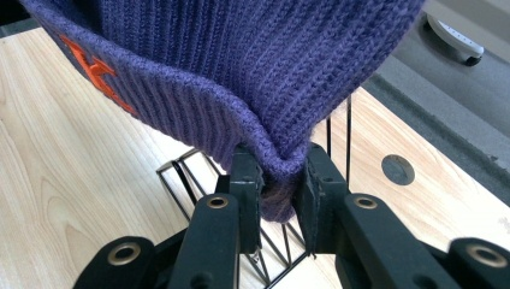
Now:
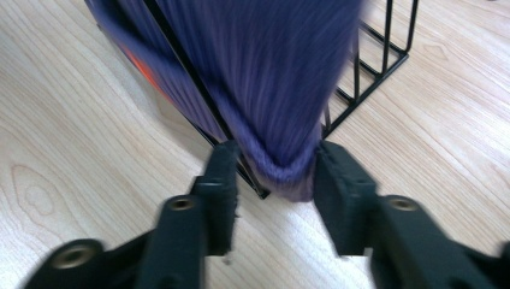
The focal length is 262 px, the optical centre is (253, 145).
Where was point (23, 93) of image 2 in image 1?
[103, 214]
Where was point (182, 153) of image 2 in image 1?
hidden
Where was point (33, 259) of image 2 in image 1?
out of view
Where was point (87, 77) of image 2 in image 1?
[144, 208]
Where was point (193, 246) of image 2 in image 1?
on the gripper
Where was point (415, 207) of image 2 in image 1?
on the gripper
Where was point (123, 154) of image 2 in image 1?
hidden
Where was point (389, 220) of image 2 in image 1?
on the gripper
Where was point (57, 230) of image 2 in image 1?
out of view
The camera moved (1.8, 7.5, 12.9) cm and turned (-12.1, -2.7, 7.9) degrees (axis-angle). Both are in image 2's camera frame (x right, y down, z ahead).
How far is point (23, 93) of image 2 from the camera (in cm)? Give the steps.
In image 1: (103, 214)
Lens distortion: small
Corrected for the turn = (103, 214) rotated by (12.1, 2.7, -7.9) degrees = (131, 174)
Parallax in x = 131 - 23 = 108 px
Pixels from centre = 131 - 253 = -122 px
Depth = (focal length · move right - pixels from centre · move ahead) / parallax = (262 · 1.8 - (-122) · 12.9) / 108 = (471.6 - (-1573.8)) / 108 = 2045.4 / 108 = 18.9 cm
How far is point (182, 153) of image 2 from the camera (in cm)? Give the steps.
In image 1: hidden, so can't triangulate
Depth ≈ 17.7 cm
